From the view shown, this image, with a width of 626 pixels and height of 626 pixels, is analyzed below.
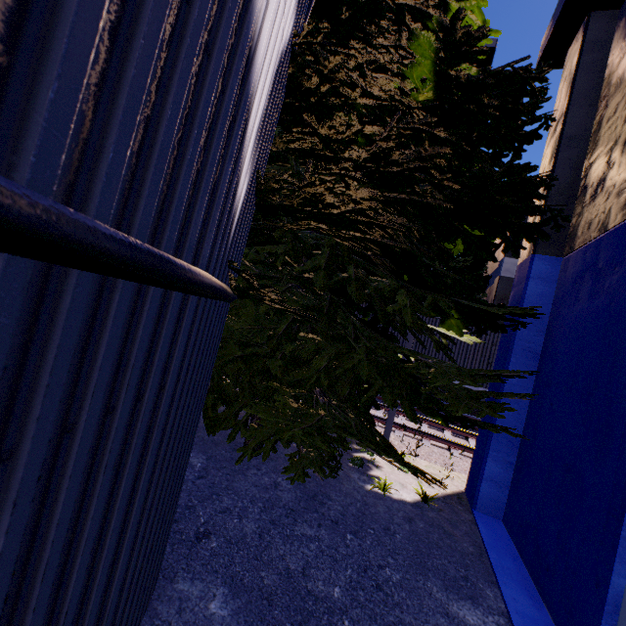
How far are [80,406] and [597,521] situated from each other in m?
4.82

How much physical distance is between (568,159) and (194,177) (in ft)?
25.1

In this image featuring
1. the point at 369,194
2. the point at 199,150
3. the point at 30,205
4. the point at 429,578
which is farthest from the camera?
the point at 429,578

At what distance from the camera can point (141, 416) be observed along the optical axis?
1290 mm

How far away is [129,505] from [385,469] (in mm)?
6503

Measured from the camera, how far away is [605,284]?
4.24 meters

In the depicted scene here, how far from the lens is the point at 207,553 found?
3439 mm

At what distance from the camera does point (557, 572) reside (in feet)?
12.4

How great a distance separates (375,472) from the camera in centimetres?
657

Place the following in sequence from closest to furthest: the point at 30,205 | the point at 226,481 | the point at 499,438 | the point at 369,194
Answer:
the point at 30,205
the point at 369,194
the point at 226,481
the point at 499,438

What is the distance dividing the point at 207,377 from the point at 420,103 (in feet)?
13.6

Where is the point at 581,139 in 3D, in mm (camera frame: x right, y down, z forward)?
(5164, -3339, 6020)

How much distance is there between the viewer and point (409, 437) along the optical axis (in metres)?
9.19

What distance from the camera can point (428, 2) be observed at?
4.25 m

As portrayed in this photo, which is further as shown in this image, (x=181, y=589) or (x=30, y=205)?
(x=181, y=589)

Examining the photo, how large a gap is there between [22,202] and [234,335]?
3.30 metres

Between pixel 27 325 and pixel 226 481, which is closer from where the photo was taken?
pixel 27 325

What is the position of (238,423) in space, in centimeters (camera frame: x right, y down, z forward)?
(-118, 174, 495)

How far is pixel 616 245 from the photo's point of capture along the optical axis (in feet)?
13.8

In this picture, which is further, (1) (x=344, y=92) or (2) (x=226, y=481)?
(2) (x=226, y=481)

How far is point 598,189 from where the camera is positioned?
5141mm

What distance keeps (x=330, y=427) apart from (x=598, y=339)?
12.8ft

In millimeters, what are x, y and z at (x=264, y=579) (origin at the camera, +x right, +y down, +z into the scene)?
(-508, 2798, 3285)
